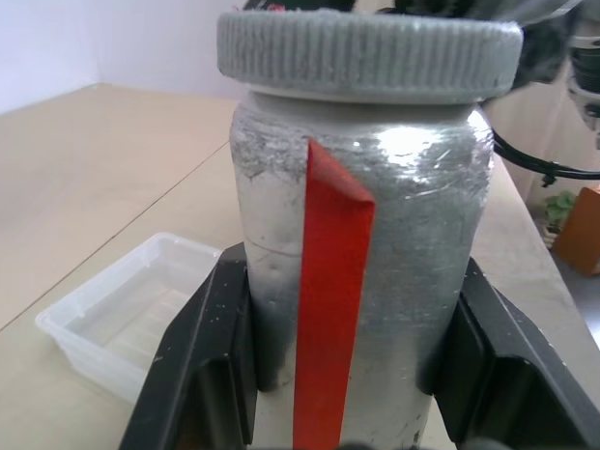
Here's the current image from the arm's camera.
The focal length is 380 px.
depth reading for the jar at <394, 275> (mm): 58
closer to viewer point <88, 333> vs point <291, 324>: point <291, 324>
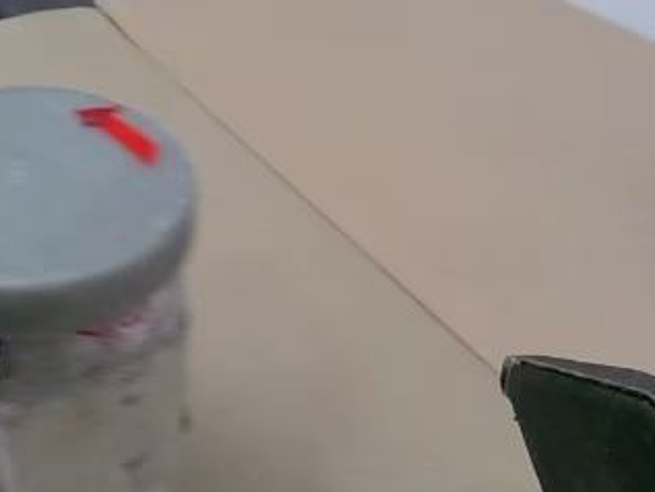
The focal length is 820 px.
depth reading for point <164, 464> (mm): 137
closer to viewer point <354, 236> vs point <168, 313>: point <168, 313>
